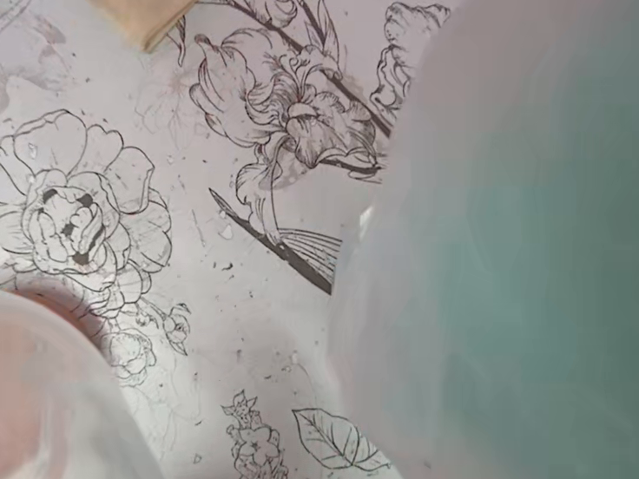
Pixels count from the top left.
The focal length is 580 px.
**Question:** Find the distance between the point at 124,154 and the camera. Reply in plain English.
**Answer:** The camera sees the point at 124,154 at a depth of 30.4 centimetres.

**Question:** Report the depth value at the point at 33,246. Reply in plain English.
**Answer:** Relative to the camera, the point at 33,246 sits at a depth of 28.3 centimetres.

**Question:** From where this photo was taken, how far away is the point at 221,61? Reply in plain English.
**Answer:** The point at 221,61 has a depth from the camera of 32.8 centimetres.

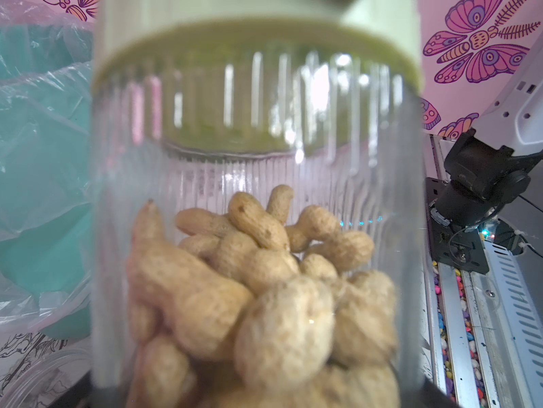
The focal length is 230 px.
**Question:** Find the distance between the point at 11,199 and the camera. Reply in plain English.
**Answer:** The camera sees the point at 11,199 at a depth of 10.9 centimetres.

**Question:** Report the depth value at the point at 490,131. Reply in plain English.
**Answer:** Relative to the camera, the point at 490,131 sits at a depth of 31.8 centimetres.

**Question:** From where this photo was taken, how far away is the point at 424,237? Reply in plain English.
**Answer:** The point at 424,237 has a depth from the camera of 40.8 centimetres.

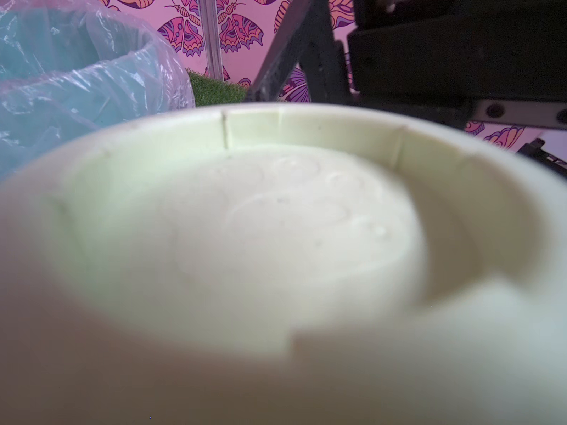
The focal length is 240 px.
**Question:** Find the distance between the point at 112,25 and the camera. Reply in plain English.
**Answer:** The camera sees the point at 112,25 at a depth of 22.0 centimetres.

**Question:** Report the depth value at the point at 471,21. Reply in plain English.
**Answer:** Relative to the camera, the point at 471,21 sits at a depth of 8.7 centimetres.

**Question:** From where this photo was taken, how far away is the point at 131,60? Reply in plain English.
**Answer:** The point at 131,60 has a depth from the camera of 15.1 centimetres.

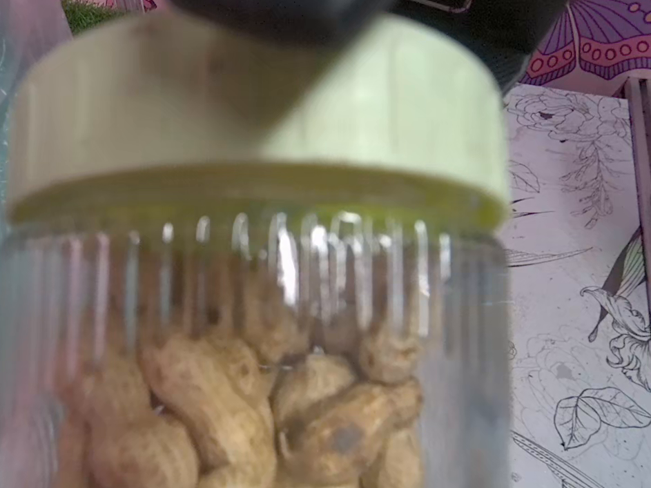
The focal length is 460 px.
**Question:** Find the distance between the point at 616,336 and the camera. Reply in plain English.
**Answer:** The camera sees the point at 616,336 at a depth of 39.1 centimetres.

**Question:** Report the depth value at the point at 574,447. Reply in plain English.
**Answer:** Relative to the camera, the point at 574,447 sits at a depth of 32.5 centimetres.

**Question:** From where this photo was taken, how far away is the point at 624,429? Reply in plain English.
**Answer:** The point at 624,429 has a depth from the camera of 33.8 centimetres.

